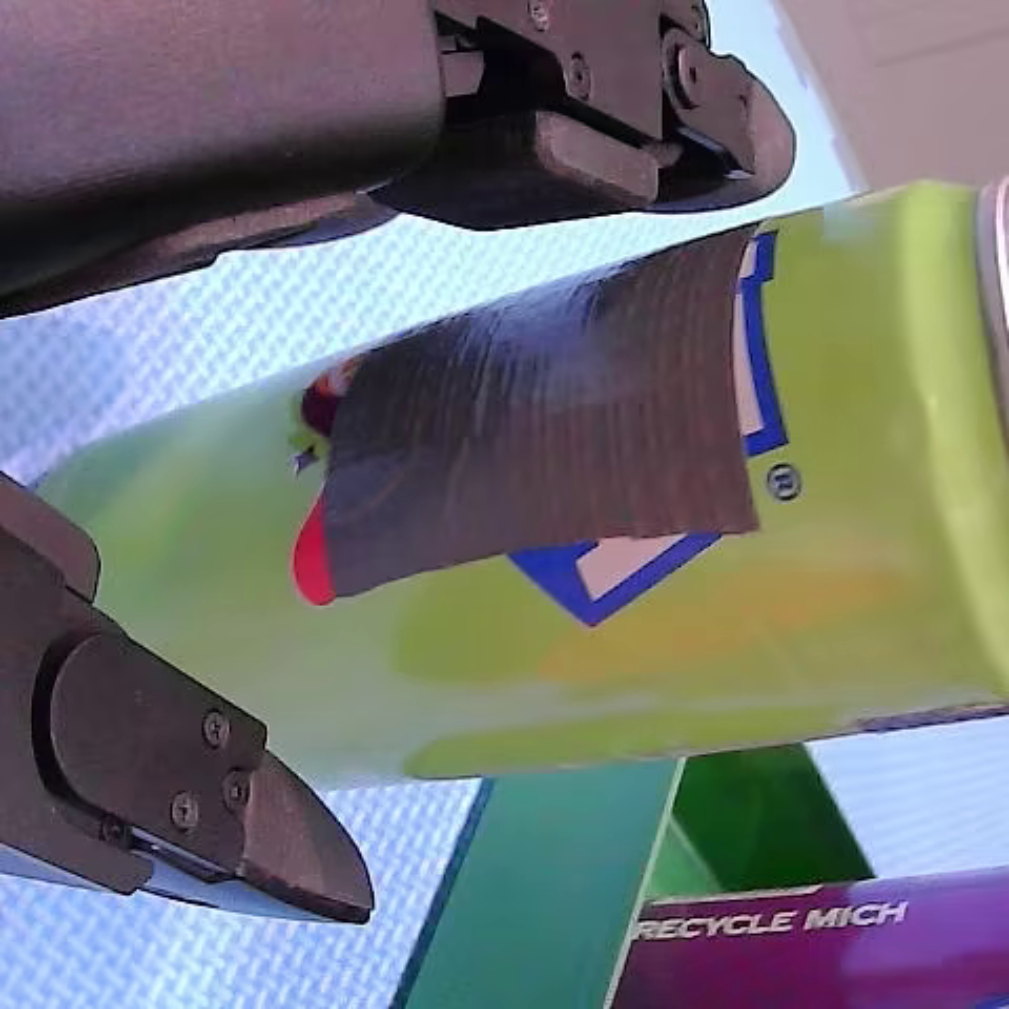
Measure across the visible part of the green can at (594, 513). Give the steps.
True size: about 5.4 cm
Endpoints: (539, 289), (655, 754)
Size in the image = sqrt((655 - 539)^2 + (754 - 289)^2) = 479 px
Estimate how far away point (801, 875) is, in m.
0.344
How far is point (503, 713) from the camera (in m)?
0.157
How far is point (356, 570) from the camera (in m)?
0.156
